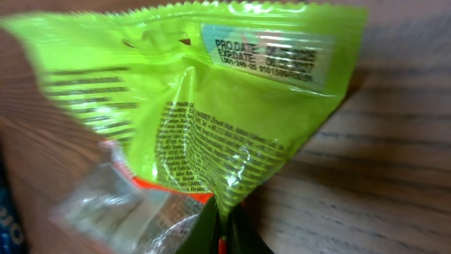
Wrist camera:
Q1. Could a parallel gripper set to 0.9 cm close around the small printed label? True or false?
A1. False

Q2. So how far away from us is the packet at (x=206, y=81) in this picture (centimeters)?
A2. 12.9

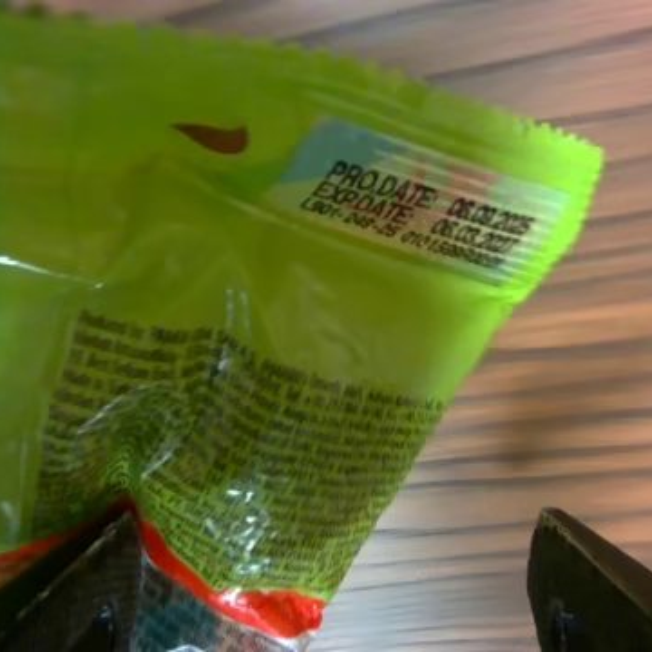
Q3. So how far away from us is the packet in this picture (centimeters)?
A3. 8.4

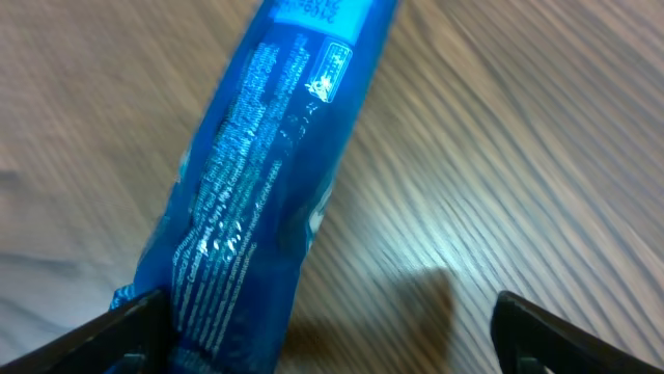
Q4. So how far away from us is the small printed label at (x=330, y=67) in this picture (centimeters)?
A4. 9.3

